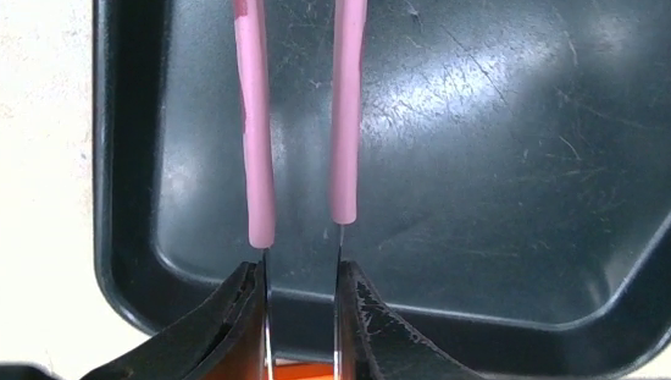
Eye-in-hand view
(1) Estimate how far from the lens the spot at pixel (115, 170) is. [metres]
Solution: approximately 0.171 m
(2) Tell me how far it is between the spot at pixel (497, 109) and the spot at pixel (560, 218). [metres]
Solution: approximately 0.061 m
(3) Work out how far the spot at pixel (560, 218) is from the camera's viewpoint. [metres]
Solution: approximately 0.218 m
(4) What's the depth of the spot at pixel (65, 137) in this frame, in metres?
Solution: approximately 0.187 m
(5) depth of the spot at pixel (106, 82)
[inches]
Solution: approximately 5.9 in
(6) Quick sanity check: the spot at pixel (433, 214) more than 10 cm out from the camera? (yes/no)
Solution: yes
